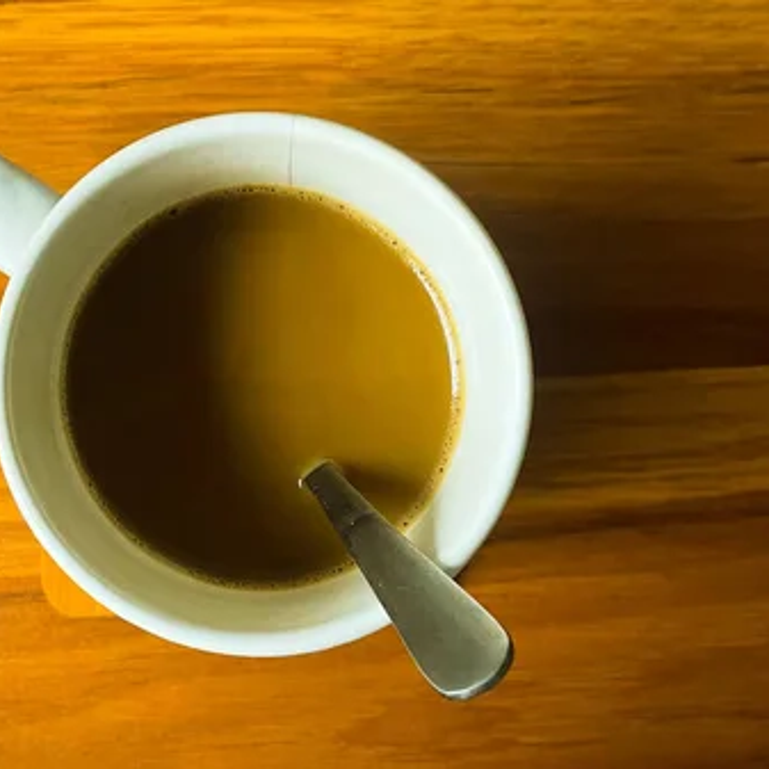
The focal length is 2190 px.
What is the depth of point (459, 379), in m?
0.376
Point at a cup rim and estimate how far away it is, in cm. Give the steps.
Position in the image: (44, 523)
Opposite edges: (154, 633), (336, 126)
Span in the image = sqrt((336 - 154)^2 + (633 - 126)^2) = 539 px
Physical span ≈ 8.3 cm
Depth = focal length * physical span / span in the image = 2190 * 8.3 / 539 = 33.7 cm
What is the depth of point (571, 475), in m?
0.385
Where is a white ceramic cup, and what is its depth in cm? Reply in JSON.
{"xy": [67, 270], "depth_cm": 35.8}
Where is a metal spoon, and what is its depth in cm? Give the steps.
Position in the image: (416, 594)
Opposite edges: (313, 471), (491, 685)
Span in the image = sqrt((491 - 313)^2 + (685 - 471)^2) = 278 px
Physical span ≈ 4.3 cm
Depth = focal length * physical span / span in the image = 2190 * 4.3 / 278 = 33.9 cm
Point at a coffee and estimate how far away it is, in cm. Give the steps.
Position in the image: (256, 379)
Opposite edges: (110, 512), (407, 252)
Span in the image = sqrt((407 - 110)^2 + (512 - 252)^2) = 395 px
Physical span ≈ 6.8 cm
Depth = focal length * physical span / span in the image = 2190 * 6.8 / 395 = 37.7 cm
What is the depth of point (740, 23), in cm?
39.0
